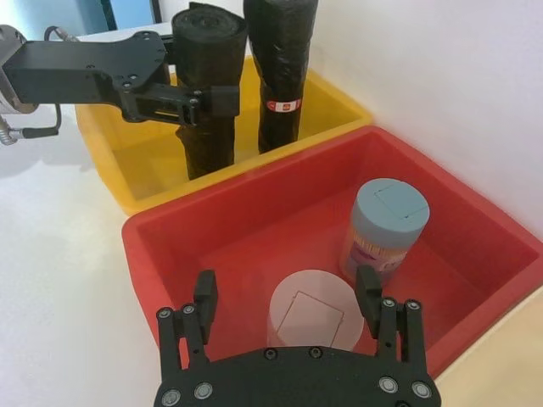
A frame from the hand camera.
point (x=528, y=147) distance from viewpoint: 0.226 metres
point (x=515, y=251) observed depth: 0.234 metres
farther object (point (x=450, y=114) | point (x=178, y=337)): point (x=450, y=114)
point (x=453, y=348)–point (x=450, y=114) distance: 0.180 metres
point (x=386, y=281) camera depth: 0.264 metres
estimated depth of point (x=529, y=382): 0.227 metres
